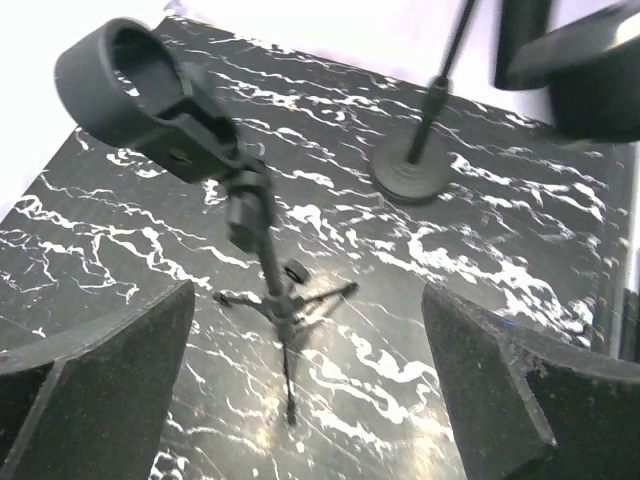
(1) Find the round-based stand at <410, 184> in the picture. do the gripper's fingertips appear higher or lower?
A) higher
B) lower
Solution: B
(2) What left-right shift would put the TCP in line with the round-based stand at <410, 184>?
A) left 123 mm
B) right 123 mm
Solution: B
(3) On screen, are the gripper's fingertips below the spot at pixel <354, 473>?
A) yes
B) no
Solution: B
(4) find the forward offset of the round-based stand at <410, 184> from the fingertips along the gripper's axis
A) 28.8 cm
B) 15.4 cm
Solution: A
